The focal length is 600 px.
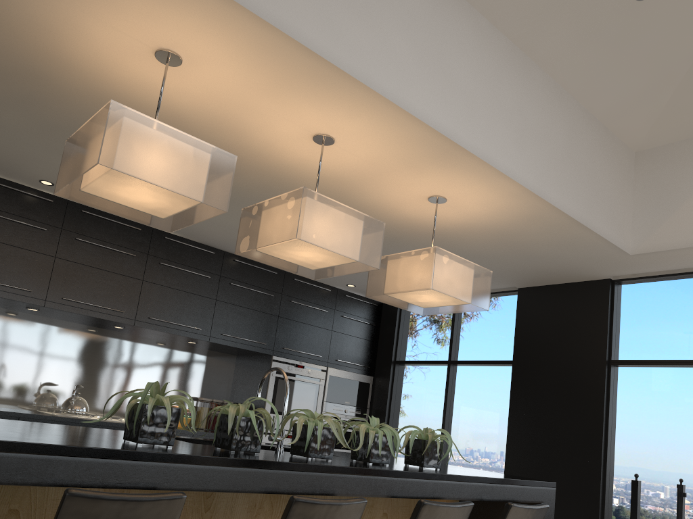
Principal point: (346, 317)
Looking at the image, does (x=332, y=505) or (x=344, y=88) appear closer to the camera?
(x=332, y=505)

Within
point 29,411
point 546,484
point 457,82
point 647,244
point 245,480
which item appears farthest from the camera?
point 29,411

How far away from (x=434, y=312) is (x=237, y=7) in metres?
2.31

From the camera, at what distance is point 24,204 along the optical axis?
455cm

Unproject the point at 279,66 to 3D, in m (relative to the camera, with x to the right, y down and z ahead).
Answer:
(-0.30, -1.10, 2.62)

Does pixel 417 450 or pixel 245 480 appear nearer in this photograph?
pixel 245 480

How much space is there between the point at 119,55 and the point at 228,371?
4122 mm

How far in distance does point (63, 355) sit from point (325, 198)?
3.57m

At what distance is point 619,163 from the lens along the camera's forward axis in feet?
14.3

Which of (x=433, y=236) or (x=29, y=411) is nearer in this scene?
(x=433, y=236)

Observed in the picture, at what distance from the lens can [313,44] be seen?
98.0 inches

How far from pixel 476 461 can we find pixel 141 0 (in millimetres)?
4765

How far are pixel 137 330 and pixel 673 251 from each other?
14.3 ft

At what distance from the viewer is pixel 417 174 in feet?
11.5

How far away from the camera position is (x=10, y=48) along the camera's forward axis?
9.04ft

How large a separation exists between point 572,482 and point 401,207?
8.84 ft

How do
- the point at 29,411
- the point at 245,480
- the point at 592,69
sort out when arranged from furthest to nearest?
the point at 29,411 > the point at 592,69 > the point at 245,480

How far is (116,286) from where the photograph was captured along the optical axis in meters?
4.98

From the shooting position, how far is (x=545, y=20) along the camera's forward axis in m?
3.37

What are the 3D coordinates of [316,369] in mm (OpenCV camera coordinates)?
(-319, 558, 6326)

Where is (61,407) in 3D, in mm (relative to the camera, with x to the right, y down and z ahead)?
(-2338, 743, 4897)

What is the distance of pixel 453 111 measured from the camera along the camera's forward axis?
10.1 feet

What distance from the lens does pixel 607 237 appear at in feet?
13.7
